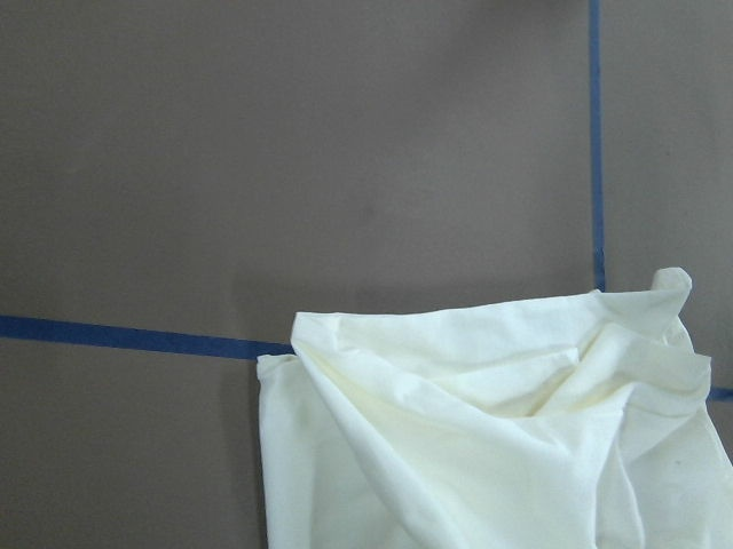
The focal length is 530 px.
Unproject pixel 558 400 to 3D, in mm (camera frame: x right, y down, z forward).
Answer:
(112, 72, 312)

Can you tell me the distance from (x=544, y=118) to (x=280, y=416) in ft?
0.908

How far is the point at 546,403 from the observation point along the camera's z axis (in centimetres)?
31.1

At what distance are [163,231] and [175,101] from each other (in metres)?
0.074

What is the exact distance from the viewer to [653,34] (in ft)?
1.451

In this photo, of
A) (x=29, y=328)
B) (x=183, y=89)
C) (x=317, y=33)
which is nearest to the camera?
(x=29, y=328)

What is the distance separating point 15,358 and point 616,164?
400 mm

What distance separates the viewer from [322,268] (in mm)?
301

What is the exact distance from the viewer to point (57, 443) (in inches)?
9.46

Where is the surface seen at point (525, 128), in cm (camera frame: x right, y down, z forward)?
(11.1, -10.5, 37.3)

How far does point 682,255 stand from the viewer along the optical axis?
40.6 centimetres

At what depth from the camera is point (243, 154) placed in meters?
0.297

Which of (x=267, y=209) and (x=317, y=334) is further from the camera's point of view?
(x=267, y=209)

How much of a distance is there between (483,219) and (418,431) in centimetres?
14.7

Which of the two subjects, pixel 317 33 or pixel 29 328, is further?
pixel 317 33

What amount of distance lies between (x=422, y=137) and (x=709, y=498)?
0.309 meters

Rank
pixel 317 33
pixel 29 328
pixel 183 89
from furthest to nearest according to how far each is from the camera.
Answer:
pixel 317 33 > pixel 183 89 > pixel 29 328

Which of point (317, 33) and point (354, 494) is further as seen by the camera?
point (317, 33)

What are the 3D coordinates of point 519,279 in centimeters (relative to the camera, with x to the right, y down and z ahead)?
(9.9, 0.1, 34.7)

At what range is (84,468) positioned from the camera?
0.794 feet

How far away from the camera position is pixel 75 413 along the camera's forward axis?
245mm

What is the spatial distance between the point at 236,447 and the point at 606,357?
0.227 m

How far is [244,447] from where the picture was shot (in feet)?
0.878
